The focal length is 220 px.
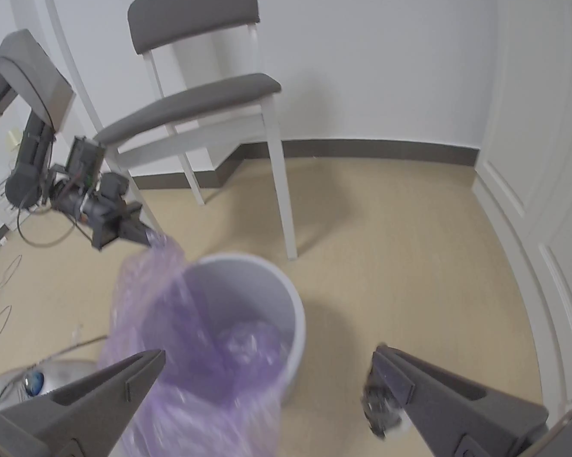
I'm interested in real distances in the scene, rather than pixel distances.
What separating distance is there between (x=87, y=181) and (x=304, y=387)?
1.675ft

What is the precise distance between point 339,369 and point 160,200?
102.1 centimetres

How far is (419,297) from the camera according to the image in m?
0.478

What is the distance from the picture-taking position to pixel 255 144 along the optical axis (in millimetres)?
1096

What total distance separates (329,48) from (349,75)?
13.4cm

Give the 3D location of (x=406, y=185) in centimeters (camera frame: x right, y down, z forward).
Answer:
(47.1, -17.0, 81.5)

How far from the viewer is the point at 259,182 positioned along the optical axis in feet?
3.136

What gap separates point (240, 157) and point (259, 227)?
0.546 meters

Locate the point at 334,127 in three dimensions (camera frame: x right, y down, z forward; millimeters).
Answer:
(220, -448, 948)

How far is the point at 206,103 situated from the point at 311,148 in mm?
779

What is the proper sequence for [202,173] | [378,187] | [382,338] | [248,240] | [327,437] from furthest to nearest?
[202,173], [378,187], [248,240], [382,338], [327,437]

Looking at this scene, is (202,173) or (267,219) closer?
(267,219)

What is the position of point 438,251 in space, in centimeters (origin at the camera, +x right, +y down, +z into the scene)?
(43.5, 6.0, 56.8)

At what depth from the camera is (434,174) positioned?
0.857 meters

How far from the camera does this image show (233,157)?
3.446ft

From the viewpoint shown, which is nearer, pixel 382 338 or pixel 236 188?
pixel 382 338

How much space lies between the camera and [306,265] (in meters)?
0.596

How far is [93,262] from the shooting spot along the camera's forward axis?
71.8 centimetres

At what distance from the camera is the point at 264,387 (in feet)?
0.619

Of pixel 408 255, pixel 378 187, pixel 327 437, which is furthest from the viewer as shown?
pixel 378 187

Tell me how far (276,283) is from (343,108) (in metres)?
0.868

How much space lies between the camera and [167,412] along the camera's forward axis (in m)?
0.153

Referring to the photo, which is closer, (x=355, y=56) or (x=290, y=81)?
(x=355, y=56)
